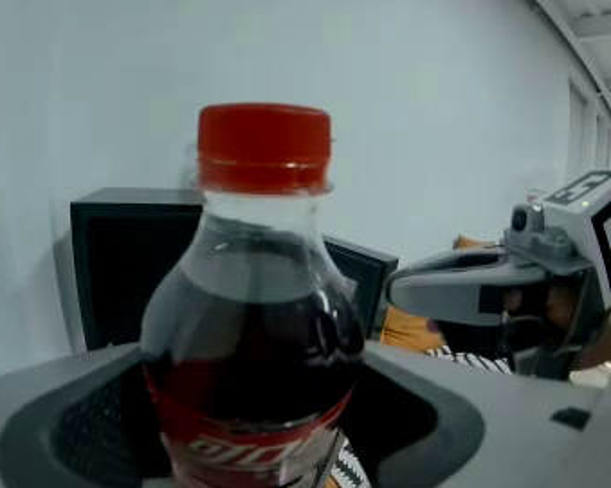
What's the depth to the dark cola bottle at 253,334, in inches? 3.1 inches
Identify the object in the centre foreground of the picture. It is a plastic bottle of dark soda with a red cap.
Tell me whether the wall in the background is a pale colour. Yes, the wall in the background is pale.
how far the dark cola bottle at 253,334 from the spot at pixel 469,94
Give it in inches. 73.6 inches
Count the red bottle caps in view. Just one.
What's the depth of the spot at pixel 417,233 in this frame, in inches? 58.3 inches
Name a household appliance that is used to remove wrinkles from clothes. A clothes iron.
